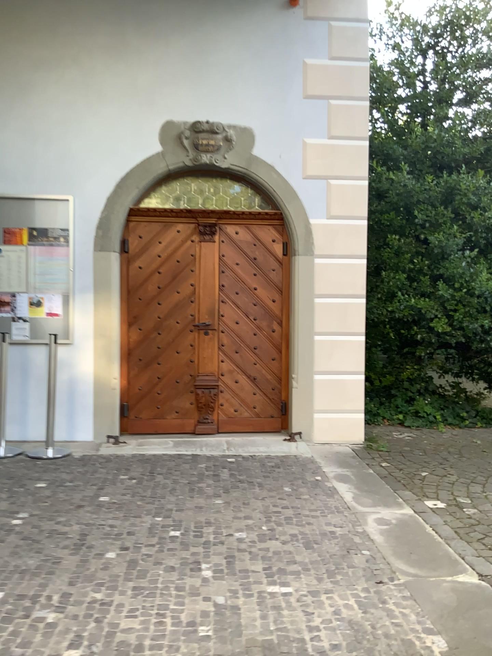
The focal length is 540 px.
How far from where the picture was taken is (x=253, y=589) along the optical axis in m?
2.45

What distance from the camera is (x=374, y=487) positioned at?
3.92 metres

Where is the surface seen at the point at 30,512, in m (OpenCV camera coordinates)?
(-1.27, 1.14, 3.24)

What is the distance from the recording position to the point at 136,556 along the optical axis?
2732mm

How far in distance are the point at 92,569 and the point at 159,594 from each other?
1.34 ft

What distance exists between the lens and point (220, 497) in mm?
3609

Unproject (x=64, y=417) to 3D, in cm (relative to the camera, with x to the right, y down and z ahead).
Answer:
(-155, 83, 468)

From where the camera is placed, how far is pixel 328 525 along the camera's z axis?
10.6 ft

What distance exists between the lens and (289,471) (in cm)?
422

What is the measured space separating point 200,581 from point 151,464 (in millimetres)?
1879

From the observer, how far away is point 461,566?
9.10ft

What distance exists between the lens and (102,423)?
489cm

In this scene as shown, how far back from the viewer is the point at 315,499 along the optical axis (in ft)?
11.9

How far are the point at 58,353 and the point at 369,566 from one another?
3084 millimetres

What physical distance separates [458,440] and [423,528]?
1.79 metres

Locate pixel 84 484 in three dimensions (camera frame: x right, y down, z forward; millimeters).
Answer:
(-1105, 1127, 3756)
